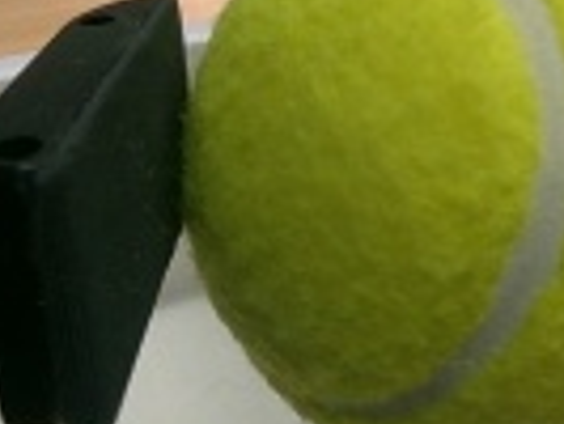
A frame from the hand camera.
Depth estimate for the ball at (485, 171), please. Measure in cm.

~7.8 cm

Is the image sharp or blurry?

Somewhat blurry

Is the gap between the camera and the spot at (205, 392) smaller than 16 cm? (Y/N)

N

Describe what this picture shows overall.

A yellow-green tennis ball with a pale grey seam fills much of the view, close to the camera. A dark, angular piece with holes in its top sits against it on the left. Behind them are a whitish surface and a strip of light brown at the top.

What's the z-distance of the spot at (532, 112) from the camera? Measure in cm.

~7.7 cm

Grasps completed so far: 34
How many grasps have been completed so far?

34 grasps

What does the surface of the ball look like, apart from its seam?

Fuzzy, like felt

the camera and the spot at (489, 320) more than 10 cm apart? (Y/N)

N

